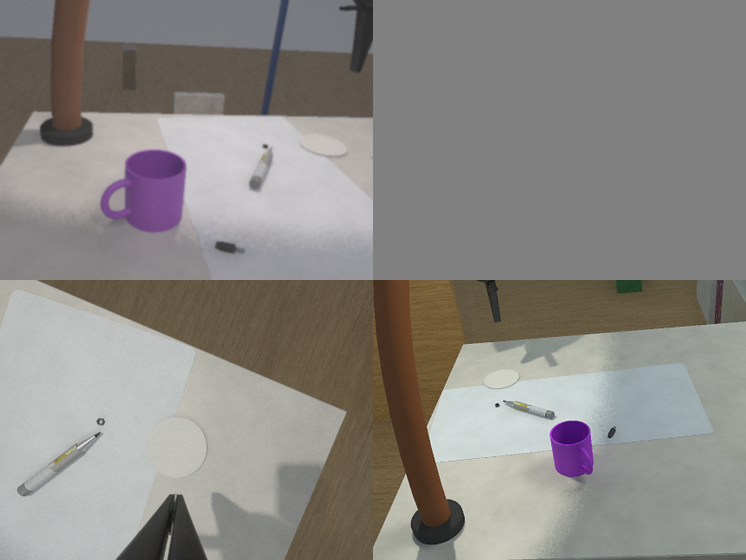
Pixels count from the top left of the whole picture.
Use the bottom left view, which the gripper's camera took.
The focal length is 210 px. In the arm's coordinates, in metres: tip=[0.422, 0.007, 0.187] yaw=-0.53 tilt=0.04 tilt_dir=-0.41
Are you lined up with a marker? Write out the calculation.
Marker: at (55, 466)
Where the gripper would land: (180, 461)
Error right in the image ≈ -0.171 m
Error up in the image ≈ -0.010 m
Image right, in the arm's axes = (cos(yaw), sin(yaw)) = (cos(-0.53), sin(-0.53)) = (0.863, -0.506)
Image up, in the arm's axes = (-sin(yaw), cos(yaw)) = (0.506, 0.863)
Move = error right × image right + error up × image up = -0.171 × (0.863, -0.506) + (-0.010) × (0.506, 0.863) = (-0.153, 0.078) m
Goal = tip + move = (0.422, 0.007) + (-0.153, 0.078) = (0.269, 0.085) m
Length of the move = √((-0.153)² + 0.078²) = 0.172 m
Lined up (within 0.02 m)? 0.172 ≥ 0.02, so no
